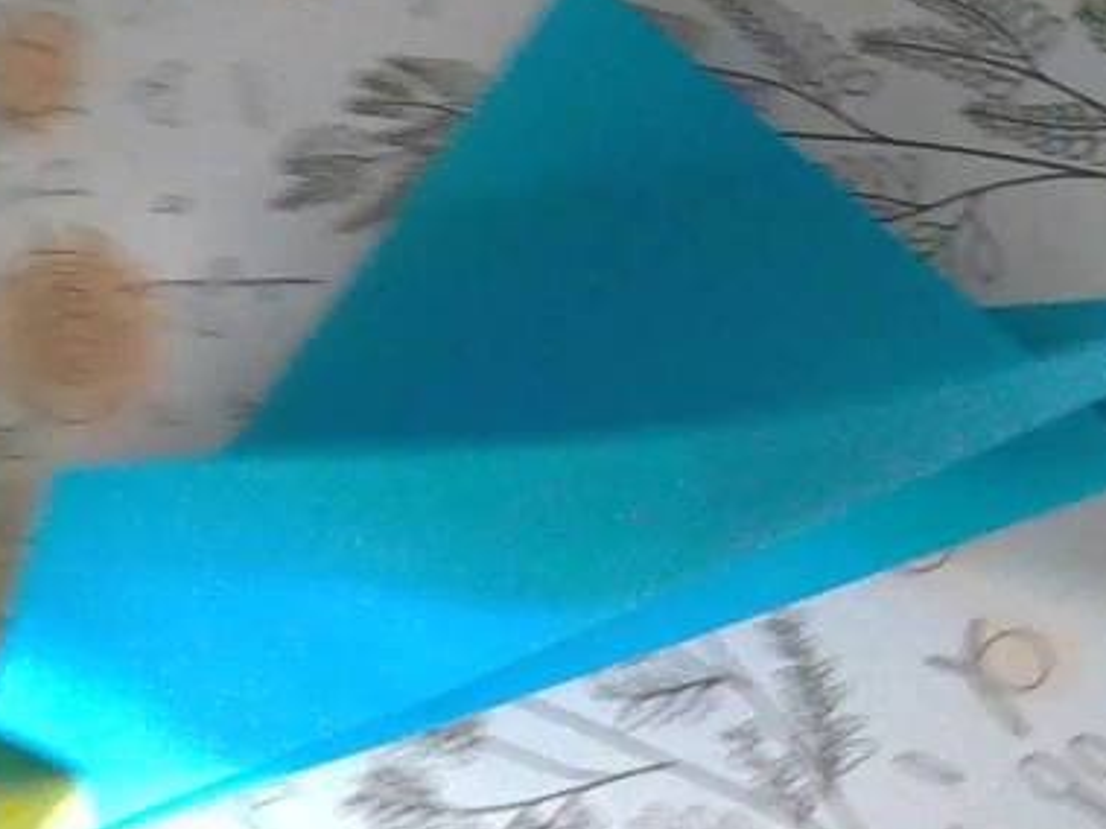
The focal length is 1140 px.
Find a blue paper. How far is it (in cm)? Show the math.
Position in the image: (637, 392)
Opposite edges: (448, 151), (625, 658)
Size in the image = sqrt((625 - 448)^2 + (658 - 151)^2) = 537 px
True size ≈ 6.5 cm
Depth = focal length * true size / size in the image = 1140 * 6.5 / 537 = 13.8 cm
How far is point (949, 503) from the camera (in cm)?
12.0
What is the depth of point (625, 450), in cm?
10.7
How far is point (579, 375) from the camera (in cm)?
13.1
